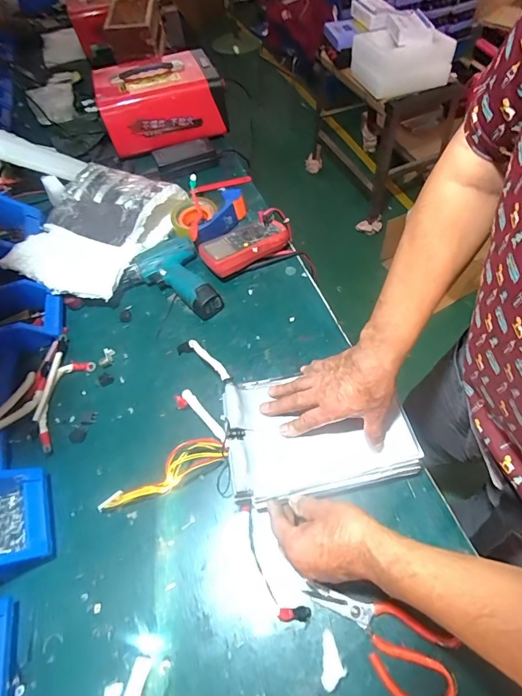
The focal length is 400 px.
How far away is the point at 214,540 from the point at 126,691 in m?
0.166

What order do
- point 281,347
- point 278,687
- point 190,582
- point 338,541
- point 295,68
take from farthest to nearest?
point 295,68 > point 281,347 > point 190,582 > point 278,687 > point 338,541

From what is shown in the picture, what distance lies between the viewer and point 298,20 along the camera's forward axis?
2113 millimetres

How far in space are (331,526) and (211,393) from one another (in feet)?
0.983

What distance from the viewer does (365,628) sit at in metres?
0.492

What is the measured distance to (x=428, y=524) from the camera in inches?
21.45

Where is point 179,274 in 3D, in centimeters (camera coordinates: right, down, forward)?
(-15.1, -14.9, 75.3)

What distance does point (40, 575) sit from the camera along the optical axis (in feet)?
1.832

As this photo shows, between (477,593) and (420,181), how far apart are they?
2116mm

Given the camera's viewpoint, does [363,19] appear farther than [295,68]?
No

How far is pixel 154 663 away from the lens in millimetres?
509

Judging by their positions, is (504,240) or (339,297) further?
(339,297)

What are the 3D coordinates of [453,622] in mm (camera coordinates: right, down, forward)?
(152, 208, 327)

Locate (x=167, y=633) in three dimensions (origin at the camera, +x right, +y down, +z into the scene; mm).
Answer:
(-106, 330, 523)

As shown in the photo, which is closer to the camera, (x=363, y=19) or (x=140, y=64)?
(x=140, y=64)

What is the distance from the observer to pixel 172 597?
0.541 meters

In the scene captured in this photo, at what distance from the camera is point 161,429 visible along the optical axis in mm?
649

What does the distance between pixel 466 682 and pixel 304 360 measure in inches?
17.11

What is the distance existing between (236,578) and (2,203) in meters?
0.825

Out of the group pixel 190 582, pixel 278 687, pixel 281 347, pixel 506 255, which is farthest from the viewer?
pixel 281 347

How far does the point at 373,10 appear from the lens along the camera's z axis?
56.72 inches

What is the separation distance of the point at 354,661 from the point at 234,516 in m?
0.209

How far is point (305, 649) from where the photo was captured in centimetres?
50.6
